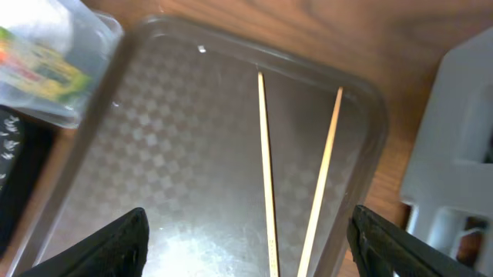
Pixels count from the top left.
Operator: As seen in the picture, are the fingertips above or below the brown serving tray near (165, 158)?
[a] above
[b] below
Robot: b
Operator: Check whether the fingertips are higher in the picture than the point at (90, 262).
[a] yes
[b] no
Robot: a
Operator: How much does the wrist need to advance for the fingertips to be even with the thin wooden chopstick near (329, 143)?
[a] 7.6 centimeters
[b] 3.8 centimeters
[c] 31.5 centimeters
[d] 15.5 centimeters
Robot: d
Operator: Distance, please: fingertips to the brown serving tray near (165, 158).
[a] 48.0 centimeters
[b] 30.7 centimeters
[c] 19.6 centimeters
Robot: c
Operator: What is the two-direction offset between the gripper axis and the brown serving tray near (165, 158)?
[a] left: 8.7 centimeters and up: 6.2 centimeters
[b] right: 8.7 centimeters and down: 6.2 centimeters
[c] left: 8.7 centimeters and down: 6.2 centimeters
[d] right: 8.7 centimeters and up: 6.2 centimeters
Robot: c
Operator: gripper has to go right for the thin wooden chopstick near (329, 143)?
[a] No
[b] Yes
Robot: b
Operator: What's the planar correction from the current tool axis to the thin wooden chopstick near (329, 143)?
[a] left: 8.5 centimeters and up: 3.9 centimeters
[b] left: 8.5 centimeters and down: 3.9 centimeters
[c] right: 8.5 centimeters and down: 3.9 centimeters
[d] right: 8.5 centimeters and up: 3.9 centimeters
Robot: c
